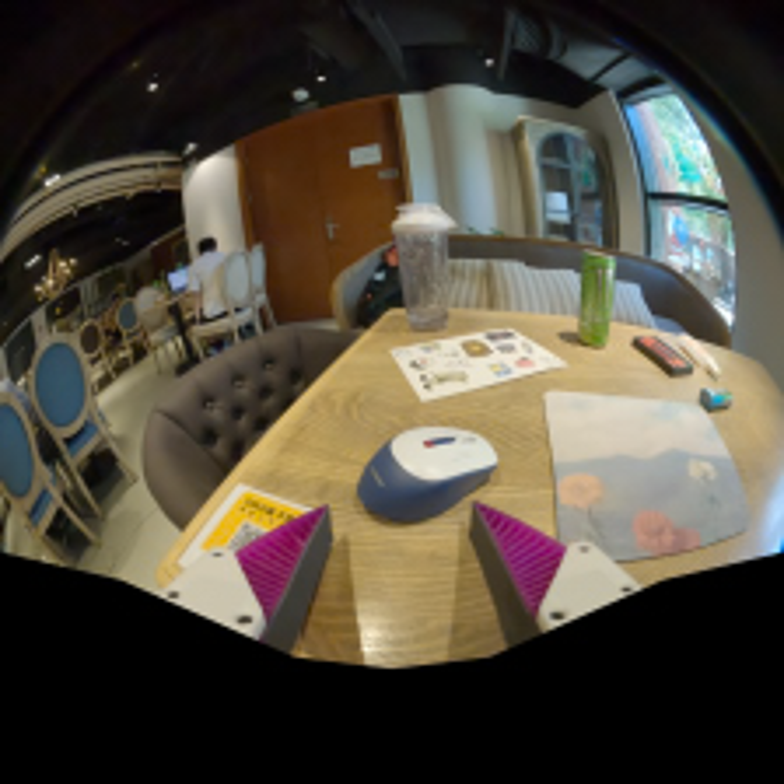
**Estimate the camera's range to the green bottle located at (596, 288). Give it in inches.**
14.6 in

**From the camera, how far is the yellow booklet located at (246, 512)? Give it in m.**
0.222 m

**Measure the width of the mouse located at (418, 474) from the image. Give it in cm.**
6.3 cm

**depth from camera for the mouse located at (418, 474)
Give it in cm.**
20.5 cm

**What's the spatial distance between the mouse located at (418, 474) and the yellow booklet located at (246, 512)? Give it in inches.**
5.8 in

